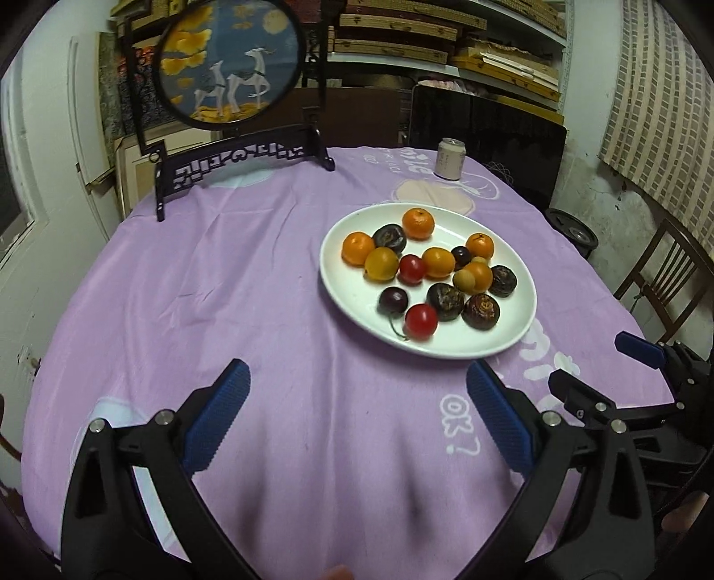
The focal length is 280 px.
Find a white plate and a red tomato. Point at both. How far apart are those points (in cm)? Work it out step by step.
White plate: at (353, 292), depth ~ 28.8 cm
Red tomato: at (413, 268), depth ~ 29.2 cm
Gap in the image plane ~ 6.9 cm
Depth gap = 29.2 - 28.8 = 0.4 cm
Straight-line distance = sqrt(gap in the image plane**2 + depth gap**2) = sqrt(6.9**2 + 0.4**2) = 6.9 cm
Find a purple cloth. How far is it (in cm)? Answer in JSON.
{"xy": [358, 453], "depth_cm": 17.8}
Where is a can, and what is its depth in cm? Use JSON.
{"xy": [452, 150], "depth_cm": 52.6}
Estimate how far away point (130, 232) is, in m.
0.372
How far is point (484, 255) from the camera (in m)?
0.324
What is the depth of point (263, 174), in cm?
54.0
